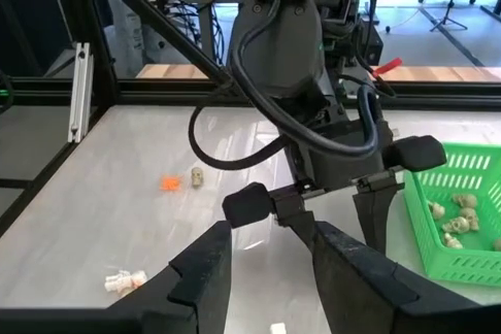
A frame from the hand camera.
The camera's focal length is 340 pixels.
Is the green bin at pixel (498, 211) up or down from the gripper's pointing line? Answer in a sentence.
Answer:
In the gripper frame, pointing straight at the green bin at pixel (498, 211) requires the gripper to move down.
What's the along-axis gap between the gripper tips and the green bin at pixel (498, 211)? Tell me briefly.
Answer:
Around 21.3 cm to go.
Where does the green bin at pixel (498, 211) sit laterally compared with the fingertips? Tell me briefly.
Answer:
Roughly 24.6 cm right for the green bin at pixel (498, 211).
